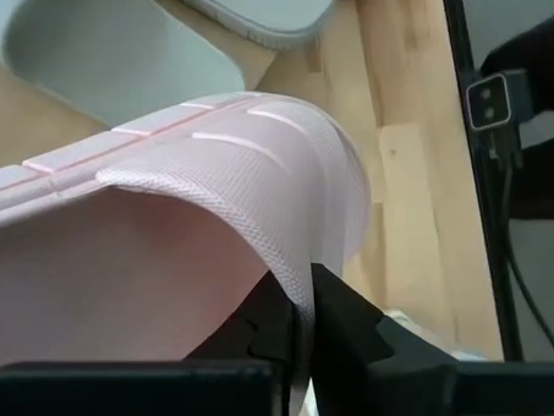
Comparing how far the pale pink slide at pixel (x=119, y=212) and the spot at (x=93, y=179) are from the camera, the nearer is the spot at (x=93, y=179).
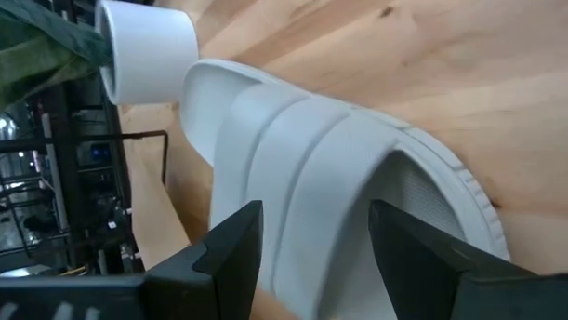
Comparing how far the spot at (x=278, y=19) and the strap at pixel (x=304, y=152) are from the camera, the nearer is the strap at pixel (x=304, y=152).
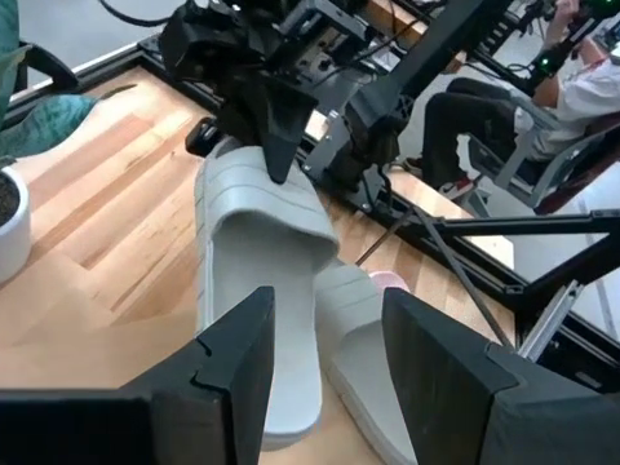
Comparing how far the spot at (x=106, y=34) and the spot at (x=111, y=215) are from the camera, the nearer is the spot at (x=111, y=215).
